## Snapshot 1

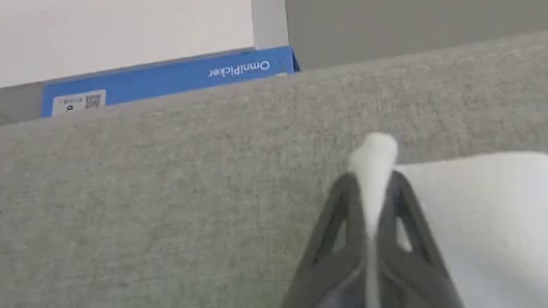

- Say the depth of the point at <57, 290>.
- About 114 mm.
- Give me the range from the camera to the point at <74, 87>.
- About 409 mm.
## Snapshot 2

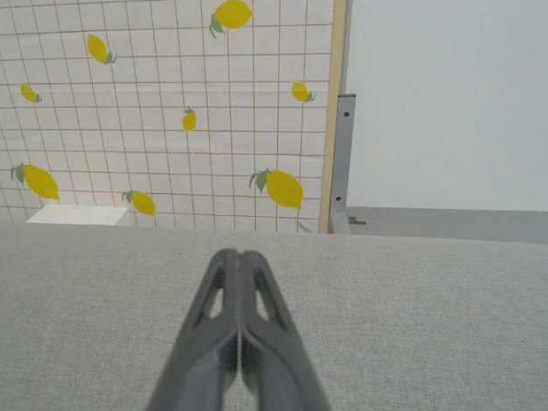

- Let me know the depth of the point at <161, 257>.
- About 407 mm.
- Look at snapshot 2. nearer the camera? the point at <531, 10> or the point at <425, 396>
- The point at <425, 396>.
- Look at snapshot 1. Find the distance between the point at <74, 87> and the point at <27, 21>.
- About 82 mm.
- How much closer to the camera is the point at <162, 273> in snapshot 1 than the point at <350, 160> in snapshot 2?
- 1009 mm.
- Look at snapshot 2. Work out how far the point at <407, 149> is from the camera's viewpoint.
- About 1098 mm.
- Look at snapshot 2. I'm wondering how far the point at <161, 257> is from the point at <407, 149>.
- About 832 mm.
